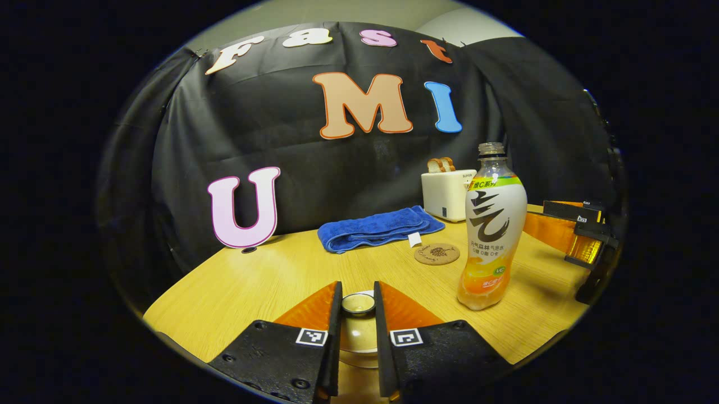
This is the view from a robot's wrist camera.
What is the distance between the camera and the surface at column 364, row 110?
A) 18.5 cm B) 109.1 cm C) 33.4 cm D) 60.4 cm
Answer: D
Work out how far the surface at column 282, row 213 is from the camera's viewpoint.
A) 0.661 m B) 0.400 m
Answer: A
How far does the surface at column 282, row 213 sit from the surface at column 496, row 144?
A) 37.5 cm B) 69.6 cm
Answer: B
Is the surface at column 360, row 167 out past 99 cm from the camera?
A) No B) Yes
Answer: A
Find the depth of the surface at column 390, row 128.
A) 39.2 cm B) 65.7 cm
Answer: B
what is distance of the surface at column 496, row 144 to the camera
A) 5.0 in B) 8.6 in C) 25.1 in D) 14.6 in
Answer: A
